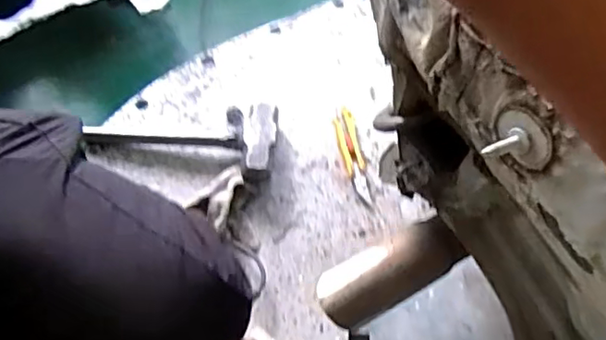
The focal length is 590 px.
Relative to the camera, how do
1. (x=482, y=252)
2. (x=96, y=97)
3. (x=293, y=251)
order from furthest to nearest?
(x=96, y=97) > (x=293, y=251) > (x=482, y=252)

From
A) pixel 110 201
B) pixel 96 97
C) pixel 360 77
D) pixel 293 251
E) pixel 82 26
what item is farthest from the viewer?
pixel 96 97

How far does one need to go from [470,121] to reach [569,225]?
7.7 centimetres

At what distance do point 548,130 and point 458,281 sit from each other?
4.008 feet

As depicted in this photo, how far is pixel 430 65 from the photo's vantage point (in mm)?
340

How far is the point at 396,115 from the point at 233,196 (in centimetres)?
43.1

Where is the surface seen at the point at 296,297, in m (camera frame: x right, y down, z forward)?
(-0.010, 0.182, 0.848)

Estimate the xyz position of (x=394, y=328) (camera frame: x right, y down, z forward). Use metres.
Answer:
(0.202, 0.349, 1.310)

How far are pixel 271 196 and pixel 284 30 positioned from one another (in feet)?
1.17

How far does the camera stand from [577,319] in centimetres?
39.3

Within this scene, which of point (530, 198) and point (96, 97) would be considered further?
point (96, 97)

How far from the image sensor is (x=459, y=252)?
1.878 ft

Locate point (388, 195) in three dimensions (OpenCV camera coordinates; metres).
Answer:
(0.135, 0.040, 0.942)

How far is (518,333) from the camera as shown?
495 millimetres

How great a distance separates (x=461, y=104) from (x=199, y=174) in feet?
2.17

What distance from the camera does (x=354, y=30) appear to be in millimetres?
1165

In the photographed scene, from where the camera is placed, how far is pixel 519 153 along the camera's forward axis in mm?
287

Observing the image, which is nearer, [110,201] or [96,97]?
[110,201]

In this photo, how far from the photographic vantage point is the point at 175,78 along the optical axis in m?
1.03

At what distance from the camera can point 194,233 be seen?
458 millimetres

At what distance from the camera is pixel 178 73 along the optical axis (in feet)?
3.40

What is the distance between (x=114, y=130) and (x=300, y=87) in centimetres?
33.1

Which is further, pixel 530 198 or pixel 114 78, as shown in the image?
pixel 114 78
